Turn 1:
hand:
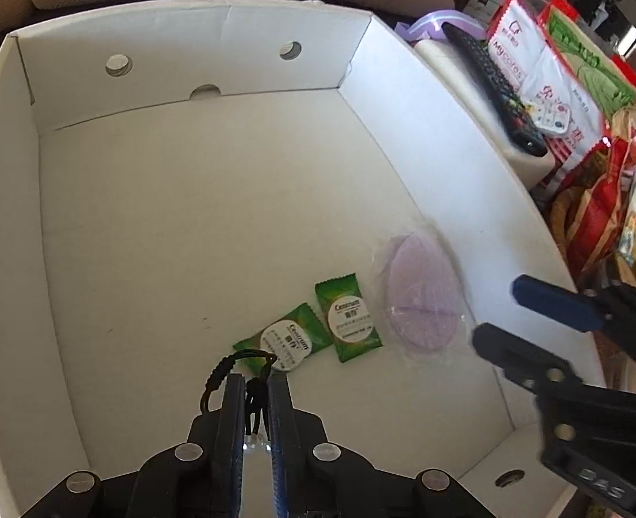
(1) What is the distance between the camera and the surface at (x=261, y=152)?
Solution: around 27.2 cm
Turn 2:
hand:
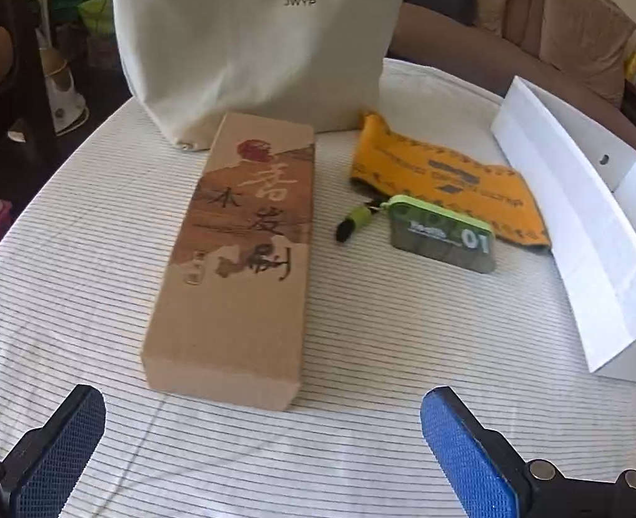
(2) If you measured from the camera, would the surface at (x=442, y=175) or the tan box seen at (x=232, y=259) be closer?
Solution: the tan box seen at (x=232, y=259)
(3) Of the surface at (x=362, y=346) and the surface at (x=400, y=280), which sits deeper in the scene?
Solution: the surface at (x=400, y=280)
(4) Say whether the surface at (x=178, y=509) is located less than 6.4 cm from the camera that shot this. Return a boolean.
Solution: false
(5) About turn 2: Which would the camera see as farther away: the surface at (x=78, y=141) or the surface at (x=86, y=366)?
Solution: the surface at (x=78, y=141)
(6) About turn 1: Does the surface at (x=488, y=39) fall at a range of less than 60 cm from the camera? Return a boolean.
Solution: true
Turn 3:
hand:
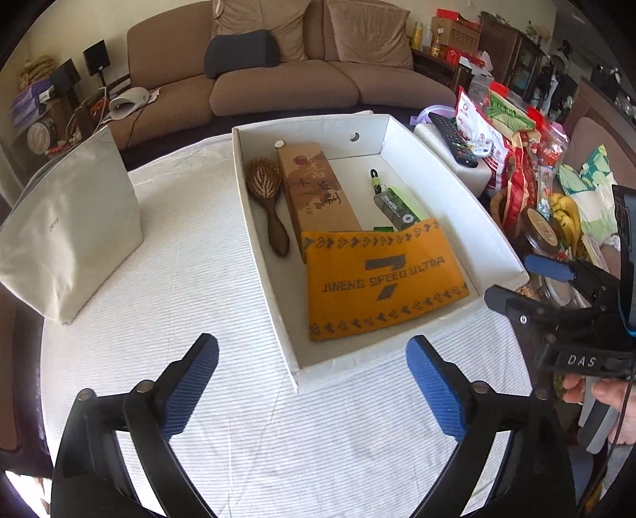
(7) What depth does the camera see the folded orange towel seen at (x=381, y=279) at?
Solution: around 30.6 cm
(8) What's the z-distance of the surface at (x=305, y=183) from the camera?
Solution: around 35.5 cm
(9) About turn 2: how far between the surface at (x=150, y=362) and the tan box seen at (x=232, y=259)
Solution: around 7.0 cm
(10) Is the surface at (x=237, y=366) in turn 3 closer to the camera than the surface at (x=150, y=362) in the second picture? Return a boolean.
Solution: false
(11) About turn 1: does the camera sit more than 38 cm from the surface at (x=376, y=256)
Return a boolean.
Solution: false
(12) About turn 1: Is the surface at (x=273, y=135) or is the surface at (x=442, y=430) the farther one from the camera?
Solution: the surface at (x=273, y=135)
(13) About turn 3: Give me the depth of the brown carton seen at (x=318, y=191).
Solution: around 34.6 cm
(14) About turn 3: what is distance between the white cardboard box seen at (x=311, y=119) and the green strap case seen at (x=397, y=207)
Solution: around 21.8 cm
